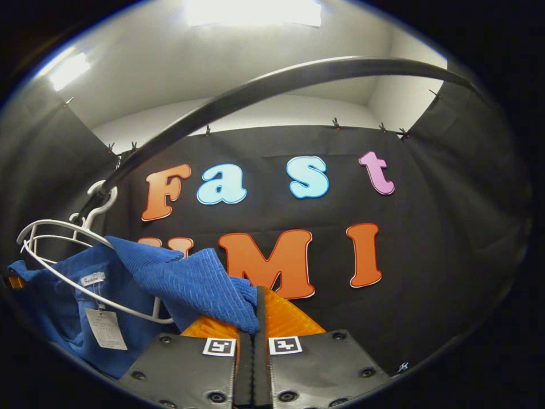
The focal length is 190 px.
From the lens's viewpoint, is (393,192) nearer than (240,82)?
Yes

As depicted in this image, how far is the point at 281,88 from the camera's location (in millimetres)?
112

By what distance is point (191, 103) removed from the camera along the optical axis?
178.4 centimetres

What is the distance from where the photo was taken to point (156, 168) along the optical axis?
1.063 metres

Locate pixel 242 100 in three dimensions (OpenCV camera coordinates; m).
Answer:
(-0.020, -0.091, 0.117)

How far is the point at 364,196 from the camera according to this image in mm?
938

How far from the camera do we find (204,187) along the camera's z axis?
3.201ft

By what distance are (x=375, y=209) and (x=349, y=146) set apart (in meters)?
0.528

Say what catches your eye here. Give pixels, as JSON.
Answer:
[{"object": "ceiling light", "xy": [253, 11]}]

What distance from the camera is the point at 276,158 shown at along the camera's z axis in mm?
1067

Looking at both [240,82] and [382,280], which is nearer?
[382,280]

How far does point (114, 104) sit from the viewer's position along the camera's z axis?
1.378 metres

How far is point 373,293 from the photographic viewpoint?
683 millimetres

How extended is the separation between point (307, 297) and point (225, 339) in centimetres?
76.0

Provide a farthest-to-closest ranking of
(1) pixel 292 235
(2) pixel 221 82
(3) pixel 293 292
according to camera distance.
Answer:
(2) pixel 221 82
(1) pixel 292 235
(3) pixel 293 292

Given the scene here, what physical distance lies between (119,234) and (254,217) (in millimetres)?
864

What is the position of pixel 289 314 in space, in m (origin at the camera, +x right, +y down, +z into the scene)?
(0.013, 0.078, 0.094)

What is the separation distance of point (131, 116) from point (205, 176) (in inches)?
84.74
